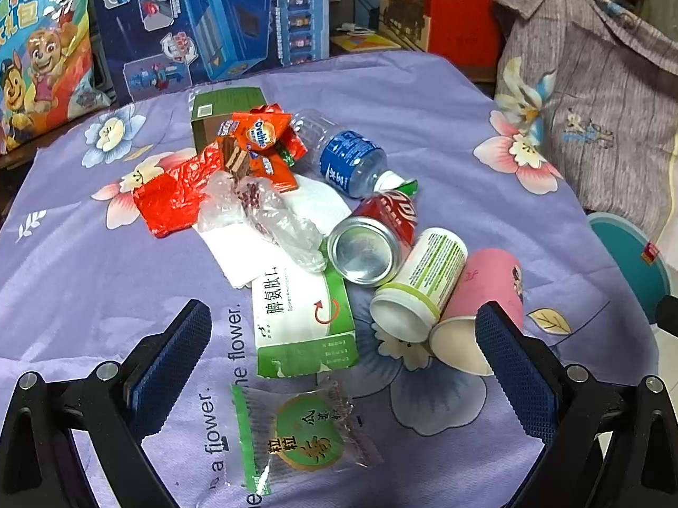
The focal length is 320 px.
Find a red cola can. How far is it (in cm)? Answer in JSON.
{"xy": [369, 245], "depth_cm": 22.9}
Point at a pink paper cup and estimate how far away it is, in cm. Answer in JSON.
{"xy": [492, 276], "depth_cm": 22.2}
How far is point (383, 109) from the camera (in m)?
0.484
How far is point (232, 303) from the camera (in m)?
0.265
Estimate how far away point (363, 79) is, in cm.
53.5
